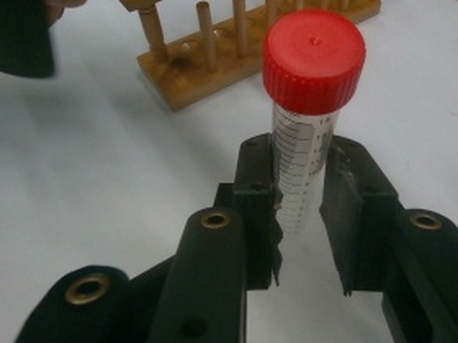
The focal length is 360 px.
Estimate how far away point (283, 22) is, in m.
0.061
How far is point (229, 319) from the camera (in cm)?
4.8
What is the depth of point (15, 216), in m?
0.233
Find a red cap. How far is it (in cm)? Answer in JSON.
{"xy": [314, 51], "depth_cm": 5.7}
